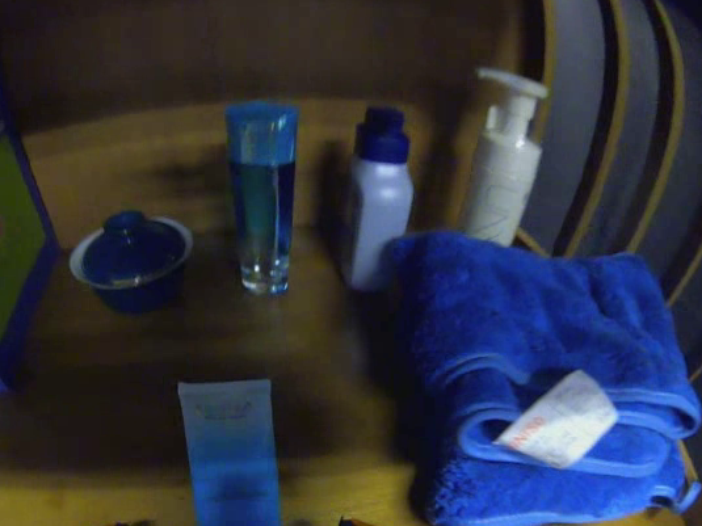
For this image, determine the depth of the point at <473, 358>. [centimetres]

15.5 cm.

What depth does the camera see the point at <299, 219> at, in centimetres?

The point at <299, 219> sits about 36.1 cm away.

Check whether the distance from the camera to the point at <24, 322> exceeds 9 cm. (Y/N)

Y.

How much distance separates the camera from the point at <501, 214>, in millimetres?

The depth is 280 mm.

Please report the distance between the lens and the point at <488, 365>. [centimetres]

It's roughly 15.3 cm from the lens.

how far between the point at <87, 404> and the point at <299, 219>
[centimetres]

Approximately 23.6 cm.

